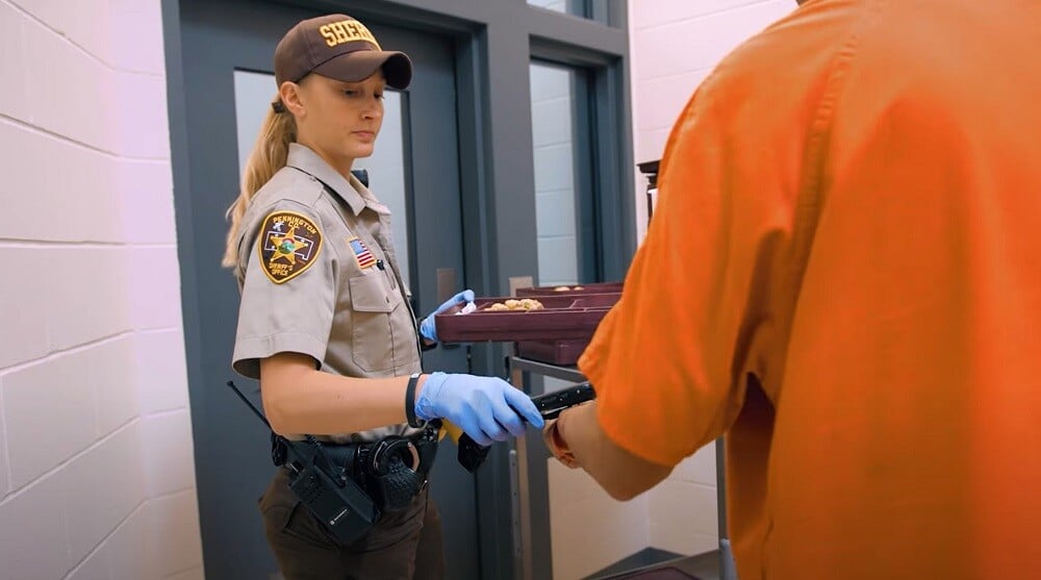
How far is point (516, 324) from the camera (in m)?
1.249
